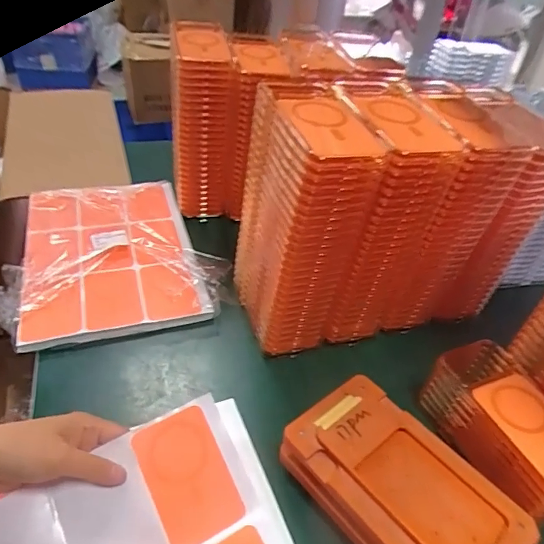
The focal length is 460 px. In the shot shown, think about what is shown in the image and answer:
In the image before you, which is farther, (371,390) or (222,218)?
(222,218)

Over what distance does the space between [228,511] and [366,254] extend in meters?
0.286

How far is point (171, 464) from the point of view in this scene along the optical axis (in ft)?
1.372

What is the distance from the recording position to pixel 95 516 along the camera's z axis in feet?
1.278

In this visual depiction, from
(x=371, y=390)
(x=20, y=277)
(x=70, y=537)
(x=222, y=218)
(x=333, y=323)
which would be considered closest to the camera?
(x=70, y=537)

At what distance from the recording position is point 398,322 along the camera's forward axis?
60.0 centimetres

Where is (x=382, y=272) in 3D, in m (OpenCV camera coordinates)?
(0.125, 0.000, 0.519)

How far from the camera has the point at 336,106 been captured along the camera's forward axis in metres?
0.464

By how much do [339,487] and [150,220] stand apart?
51.2cm

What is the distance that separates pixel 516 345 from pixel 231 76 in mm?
503

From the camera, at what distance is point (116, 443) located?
1.344 ft

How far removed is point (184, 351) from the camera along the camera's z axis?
56.5 cm

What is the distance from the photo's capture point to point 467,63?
90.3 cm

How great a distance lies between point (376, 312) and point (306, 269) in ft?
0.454

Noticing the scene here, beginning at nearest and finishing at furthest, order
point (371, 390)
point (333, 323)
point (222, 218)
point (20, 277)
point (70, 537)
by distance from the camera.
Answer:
point (70, 537) < point (371, 390) < point (333, 323) < point (20, 277) < point (222, 218)

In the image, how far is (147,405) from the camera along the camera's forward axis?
0.510 metres

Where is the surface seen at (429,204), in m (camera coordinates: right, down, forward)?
(0.158, -0.068, 0.458)

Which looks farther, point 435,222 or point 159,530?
point 435,222

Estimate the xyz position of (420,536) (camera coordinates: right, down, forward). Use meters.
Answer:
(0.119, 0.211, 0.364)

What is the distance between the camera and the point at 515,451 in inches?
16.45

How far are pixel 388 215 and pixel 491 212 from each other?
0.430 ft

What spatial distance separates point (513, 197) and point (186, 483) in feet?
1.470

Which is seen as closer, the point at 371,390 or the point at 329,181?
the point at 329,181
